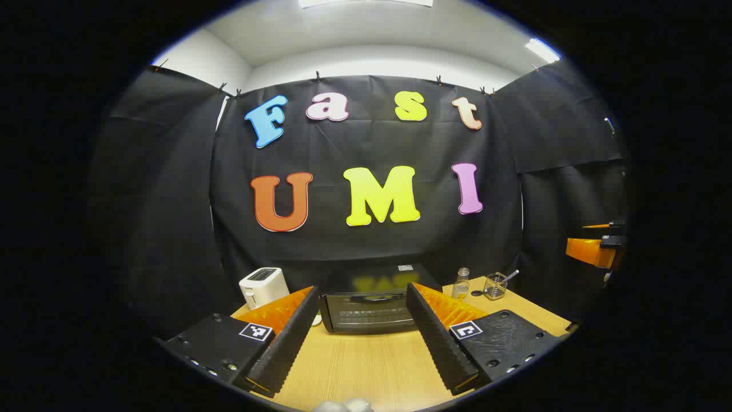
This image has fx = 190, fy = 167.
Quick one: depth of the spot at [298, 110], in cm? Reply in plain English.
It's roughly 75.5cm from the lens.

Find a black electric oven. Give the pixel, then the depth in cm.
[369, 312], 41.3cm

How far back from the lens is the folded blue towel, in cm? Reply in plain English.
I can't spot any folded blue towel.

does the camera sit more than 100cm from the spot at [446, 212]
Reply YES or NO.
NO

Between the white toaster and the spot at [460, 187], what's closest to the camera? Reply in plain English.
Looks like the white toaster.

